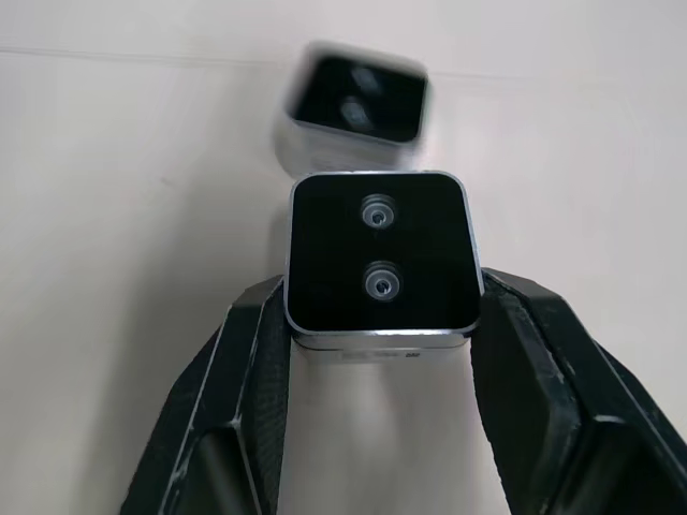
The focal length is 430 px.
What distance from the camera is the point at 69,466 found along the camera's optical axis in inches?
3.71

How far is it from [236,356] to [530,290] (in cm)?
5.4

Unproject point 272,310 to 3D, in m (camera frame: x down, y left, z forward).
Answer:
(0.011, 0.012, 0.081)

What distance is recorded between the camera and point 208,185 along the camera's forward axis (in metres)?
0.142

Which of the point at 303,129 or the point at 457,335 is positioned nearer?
the point at 457,335

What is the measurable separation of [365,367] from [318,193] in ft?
0.147

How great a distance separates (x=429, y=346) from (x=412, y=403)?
1.9 cm

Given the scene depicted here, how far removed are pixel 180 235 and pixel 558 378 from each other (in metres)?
0.108

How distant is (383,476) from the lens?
9.9 centimetres

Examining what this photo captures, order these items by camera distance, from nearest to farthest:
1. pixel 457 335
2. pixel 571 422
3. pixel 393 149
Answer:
1. pixel 571 422
2. pixel 457 335
3. pixel 393 149

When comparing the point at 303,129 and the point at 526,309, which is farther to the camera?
the point at 303,129

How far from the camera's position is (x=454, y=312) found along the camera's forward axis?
0.088 meters

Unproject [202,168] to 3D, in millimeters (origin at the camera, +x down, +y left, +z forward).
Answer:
(-29, 46, 146)

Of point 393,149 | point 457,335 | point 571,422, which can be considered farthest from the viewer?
point 393,149

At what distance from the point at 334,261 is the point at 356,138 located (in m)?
0.052

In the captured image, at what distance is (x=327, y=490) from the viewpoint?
95mm

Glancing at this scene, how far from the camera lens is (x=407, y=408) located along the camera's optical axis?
4.10 inches

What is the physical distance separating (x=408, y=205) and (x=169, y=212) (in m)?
0.078

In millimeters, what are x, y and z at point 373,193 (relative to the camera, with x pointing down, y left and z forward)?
(-14, -8, 102)

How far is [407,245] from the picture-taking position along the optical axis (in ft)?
0.314

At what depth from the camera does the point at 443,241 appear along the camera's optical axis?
9.6 centimetres

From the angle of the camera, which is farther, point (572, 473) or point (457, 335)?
point (457, 335)

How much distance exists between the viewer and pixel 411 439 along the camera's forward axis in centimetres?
10.2
